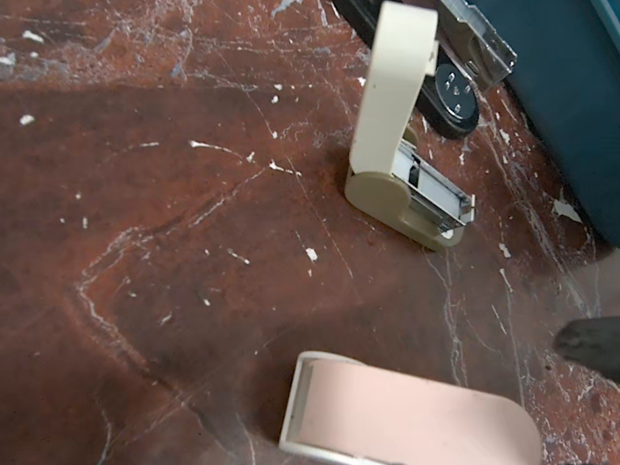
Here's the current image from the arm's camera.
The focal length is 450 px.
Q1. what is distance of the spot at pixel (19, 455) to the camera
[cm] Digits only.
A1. 11.2

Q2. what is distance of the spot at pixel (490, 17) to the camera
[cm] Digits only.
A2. 25.7

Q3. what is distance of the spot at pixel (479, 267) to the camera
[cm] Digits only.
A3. 22.0

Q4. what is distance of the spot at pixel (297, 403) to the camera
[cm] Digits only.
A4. 13.9

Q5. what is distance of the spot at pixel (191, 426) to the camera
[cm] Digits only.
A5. 13.4

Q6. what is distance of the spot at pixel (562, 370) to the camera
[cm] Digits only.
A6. 23.3

